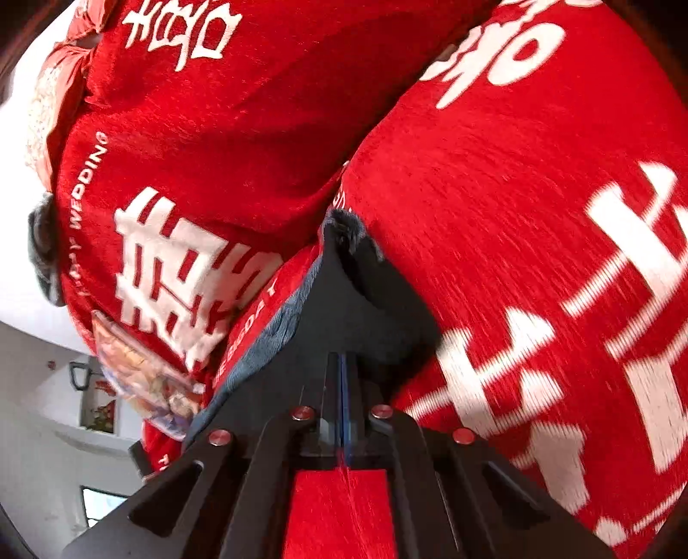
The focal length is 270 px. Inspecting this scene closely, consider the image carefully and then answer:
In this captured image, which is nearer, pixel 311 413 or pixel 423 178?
pixel 311 413

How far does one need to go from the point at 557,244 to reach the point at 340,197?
0.270 metres

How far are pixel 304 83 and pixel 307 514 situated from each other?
1.461ft

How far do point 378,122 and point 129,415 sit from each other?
2.962 meters

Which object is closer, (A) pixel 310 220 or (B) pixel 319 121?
(B) pixel 319 121

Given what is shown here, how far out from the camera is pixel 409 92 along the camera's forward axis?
0.242 m

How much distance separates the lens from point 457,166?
157 mm

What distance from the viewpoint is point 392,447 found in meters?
0.066

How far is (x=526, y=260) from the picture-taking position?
102mm

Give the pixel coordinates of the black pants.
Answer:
[364,297]

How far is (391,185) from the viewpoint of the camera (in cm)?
22.1

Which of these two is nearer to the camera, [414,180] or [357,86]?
[414,180]

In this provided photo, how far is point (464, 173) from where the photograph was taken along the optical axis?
15.0cm

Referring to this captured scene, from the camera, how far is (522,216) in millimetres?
108

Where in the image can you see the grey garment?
(275, 335)

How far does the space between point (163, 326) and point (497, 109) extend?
644 mm

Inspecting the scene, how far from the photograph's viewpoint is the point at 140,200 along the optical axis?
12.60 inches

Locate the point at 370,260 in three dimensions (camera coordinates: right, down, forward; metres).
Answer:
(0.023, -0.023, 0.181)

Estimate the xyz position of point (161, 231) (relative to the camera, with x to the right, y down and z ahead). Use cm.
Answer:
(-27.6, -9.9, 34.3)
